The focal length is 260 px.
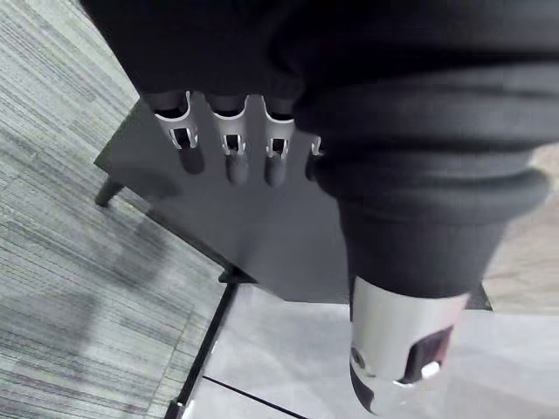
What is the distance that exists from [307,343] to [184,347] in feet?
1.209

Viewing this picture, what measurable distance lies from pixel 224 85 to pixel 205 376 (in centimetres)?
77.2

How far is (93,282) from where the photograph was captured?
1.910 ft

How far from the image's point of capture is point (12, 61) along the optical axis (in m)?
0.529

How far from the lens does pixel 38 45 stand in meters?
0.569

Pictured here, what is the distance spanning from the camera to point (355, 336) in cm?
6.4

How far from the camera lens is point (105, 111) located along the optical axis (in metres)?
0.652

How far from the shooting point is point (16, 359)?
18.55 inches

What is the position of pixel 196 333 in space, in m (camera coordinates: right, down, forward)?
(-0.252, 0.324, 0.739)

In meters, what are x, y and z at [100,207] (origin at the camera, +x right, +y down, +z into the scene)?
(-0.435, -0.026, 0.615)

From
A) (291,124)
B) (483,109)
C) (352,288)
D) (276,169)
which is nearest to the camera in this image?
(483,109)

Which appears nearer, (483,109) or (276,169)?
(483,109)

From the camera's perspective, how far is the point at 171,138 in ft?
0.482

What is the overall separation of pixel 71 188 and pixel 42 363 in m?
0.356

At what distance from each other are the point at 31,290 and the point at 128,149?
0.402 m

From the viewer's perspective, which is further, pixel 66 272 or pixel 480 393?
pixel 66 272

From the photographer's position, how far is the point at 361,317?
6.1 centimetres

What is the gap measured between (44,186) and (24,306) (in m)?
0.241

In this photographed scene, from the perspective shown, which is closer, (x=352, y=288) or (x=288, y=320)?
(x=352, y=288)

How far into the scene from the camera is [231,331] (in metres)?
0.715

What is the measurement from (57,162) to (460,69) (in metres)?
0.748

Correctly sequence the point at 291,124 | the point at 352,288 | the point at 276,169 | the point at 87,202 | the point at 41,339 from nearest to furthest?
the point at 352,288
the point at 291,124
the point at 276,169
the point at 41,339
the point at 87,202

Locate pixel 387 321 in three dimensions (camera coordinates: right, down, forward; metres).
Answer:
(0.022, 0.022, 0.056)
